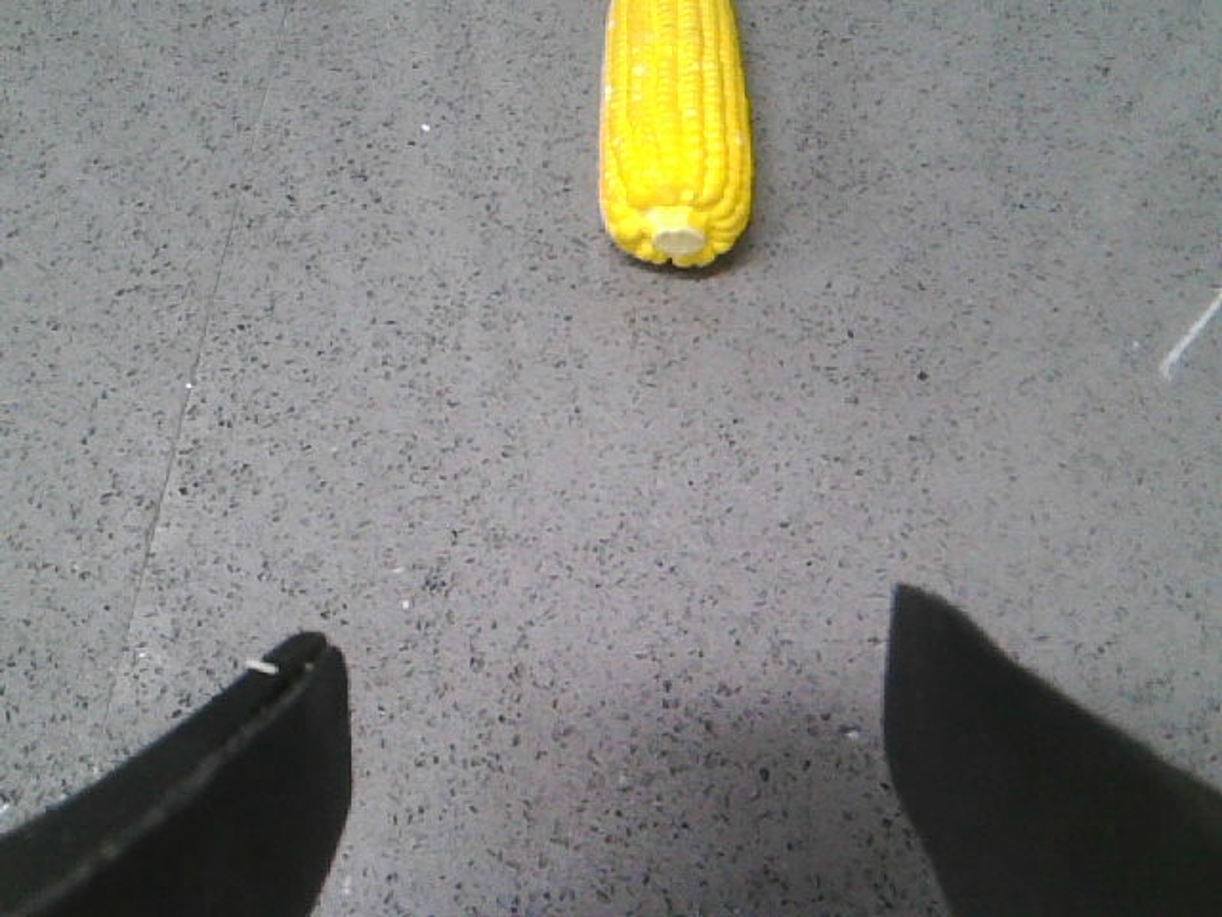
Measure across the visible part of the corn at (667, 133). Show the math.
Actual size ≈ 4.9 cm
Opposite edges: (600, 133), (749, 133)
Size in the image = 749 - 600 = 149 px
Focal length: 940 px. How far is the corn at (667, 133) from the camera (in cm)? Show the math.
Depth = focal length · actual size / size in the image = 940 · 4.9 / 149 = 30.9 cm
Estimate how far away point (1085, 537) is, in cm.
28.1
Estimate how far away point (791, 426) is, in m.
0.299
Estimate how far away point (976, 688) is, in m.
0.093
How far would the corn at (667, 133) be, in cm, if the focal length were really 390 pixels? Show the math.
Depth = focal length · actual size / size in the image = 390 · 4.9 / 149 = 12.8 cm
